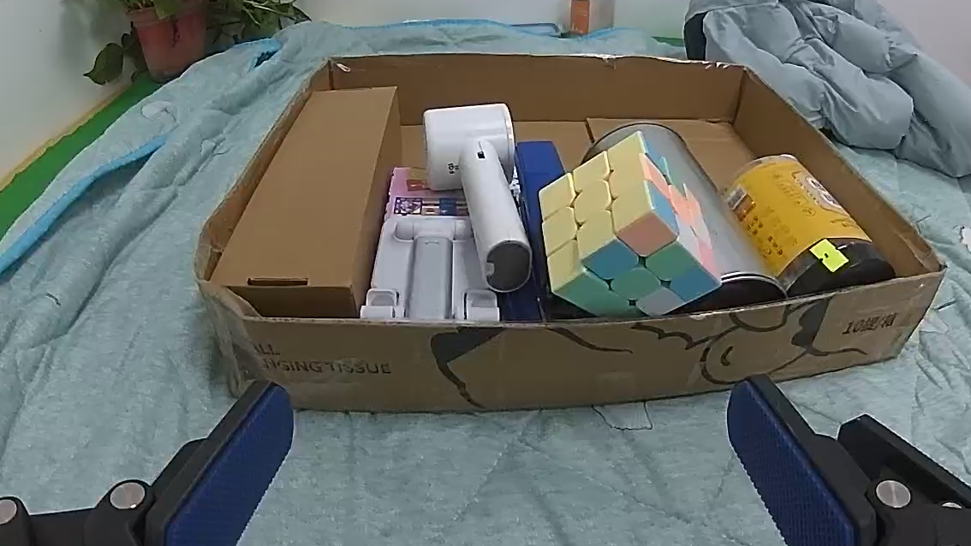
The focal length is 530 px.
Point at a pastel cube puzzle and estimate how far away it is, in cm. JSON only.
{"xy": [628, 240], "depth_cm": 20.9}
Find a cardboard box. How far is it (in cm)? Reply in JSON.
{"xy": [328, 360], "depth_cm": 24.2}
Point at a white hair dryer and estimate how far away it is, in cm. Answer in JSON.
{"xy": [471, 145], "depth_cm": 34.0}
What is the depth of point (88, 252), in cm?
32.7
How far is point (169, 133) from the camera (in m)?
0.487
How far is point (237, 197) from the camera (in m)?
0.306
